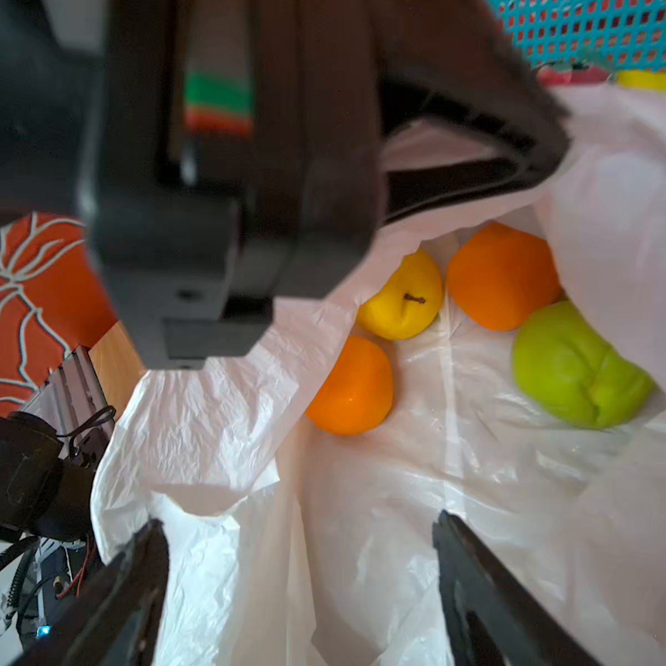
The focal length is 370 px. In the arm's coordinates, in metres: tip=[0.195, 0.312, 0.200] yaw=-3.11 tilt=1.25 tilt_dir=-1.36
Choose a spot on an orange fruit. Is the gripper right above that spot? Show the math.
Orange fruit: at (350, 405)
Spot straight below the gripper: (449, 615)
Error right in the picture ~ -0.033 m
Error up in the picture ~ 0.117 m
Picture right, in the arm's axes = (cos(yaw), sin(yaw)) = (cos(-3.11), sin(-3.11)) = (-1.000, -0.032)
Picture up, in the arm's axes = (-sin(yaw), cos(yaw)) = (0.032, -1.000)
Move = error right * picture right + error up * picture up = -0.033 * (-1.000, -0.032) + 0.117 * (0.032, -1.000) = (0.037, -0.116) m
Goal = tip + move = (0.195, 0.312) + (0.037, -0.116) = (0.232, 0.196) m
Distance to move = sqrt(0.037**2 + (-0.116)**2) = 0.122 m
Lined up (within 0.02 m)? 0.122 >= 0.02, so no
